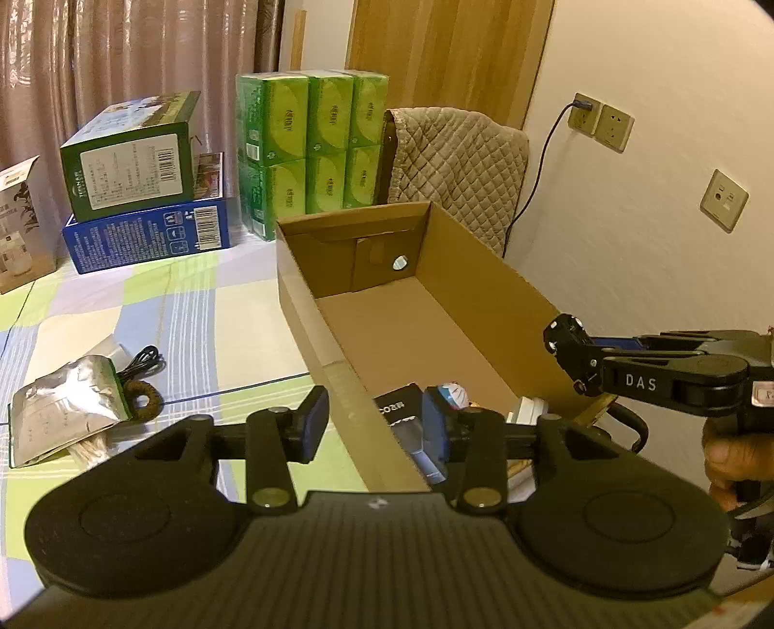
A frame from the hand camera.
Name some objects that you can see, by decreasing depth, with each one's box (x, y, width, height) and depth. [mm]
1. quilted beige chair cover: [388, 107, 140, 148]; 784 mm
2. white wall socket: [568, 93, 34, 43]; 650 mm
3. green cardboard box: [343, 145, 38, 64]; 623 mm
4. white wall socket: [594, 105, 40, 47]; 587 mm
5. green cardboard box: [306, 151, 41, 63]; 576 mm
6. green cardboard box: [345, 70, 43, 76]; 533 mm
7. green cardboard box: [239, 160, 67, 80]; 520 mm
8. open cardboard box: [277, 202, 335, 290]; 497 mm
9. blue cardboard box: [62, 153, 168, 121]; 493 mm
10. green cardboard box: [298, 70, 56, 86]; 486 mm
11. green cardboard box: [236, 73, 73, 93]; 435 mm
12. green cardboard box: [60, 91, 142, 131]; 383 mm
13. black coiled cable: [117, 345, 47, 38]; 354 mm
14. black small box: [374, 383, 70, 101]; 323 mm
15. brown hair tie: [123, 380, 41, 42]; 320 mm

